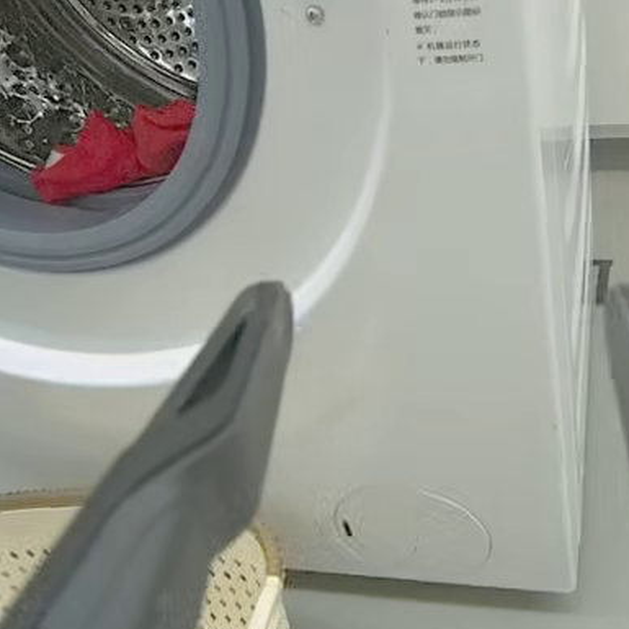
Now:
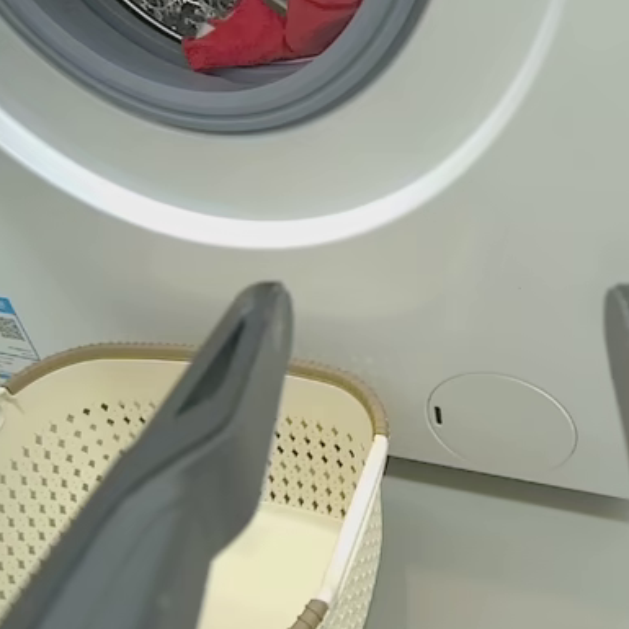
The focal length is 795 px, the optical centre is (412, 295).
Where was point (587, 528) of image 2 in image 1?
[518, 626]
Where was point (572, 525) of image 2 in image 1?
[502, 622]
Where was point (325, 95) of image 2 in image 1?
[171, 227]
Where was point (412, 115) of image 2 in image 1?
[264, 239]
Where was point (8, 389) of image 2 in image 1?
out of view
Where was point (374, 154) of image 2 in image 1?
[234, 279]
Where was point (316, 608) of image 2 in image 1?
out of view
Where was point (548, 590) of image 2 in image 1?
out of view
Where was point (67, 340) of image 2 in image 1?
out of view
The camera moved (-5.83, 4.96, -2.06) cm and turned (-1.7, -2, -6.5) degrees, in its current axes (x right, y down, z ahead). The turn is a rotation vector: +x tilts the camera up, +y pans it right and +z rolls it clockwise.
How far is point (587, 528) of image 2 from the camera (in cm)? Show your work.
Same point in image 1: (518, 626)
Lens distortion: small
With the camera's turn undone = (518, 626) rotated by (1.7, 2, 6.5) degrees = (508, 611)
Disparity in y = 611 - 528 = 83 px
Pixels from centre = 611 - 295 = 316 px
Depth = (focal length * move down - pixels from centre * move ahead) / disparity = (795 * 4.96 - 316 * (-2.06)) / 83 = (3943.2 - (-650.96)) / 83 = 4594.16 / 83 = 55.4 cm
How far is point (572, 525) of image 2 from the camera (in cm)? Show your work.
Same point in image 1: (502, 622)
Lens distortion: small
With the camera's turn undone = (502, 622) rotated by (1.7, 2, 6.5) degrees = (493, 605)
Disparity in y = 605 - 525 = 80 px
Pixels from centre = 605 - 295 = 310 px
Depth = (focal length * move down - pixels from centre * move ahead) / disparity = (795 * 4.96 - 310 * (-2.06)) / 80 = (3943.2 - (-638.6)) / 80 = 4581.8 / 80 = 57.3 cm
